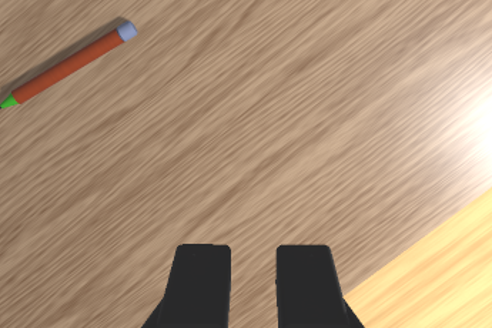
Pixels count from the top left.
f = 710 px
Prompt: how far do my fingers have to go to hit pixel (107, 33), each way
Response: Left 77 millimetres / up 15 millimetres / forward 255 millimetres.

Prompt: Is the pen within a radius of 200 millimetres around the gripper fingertips?
Response: No.

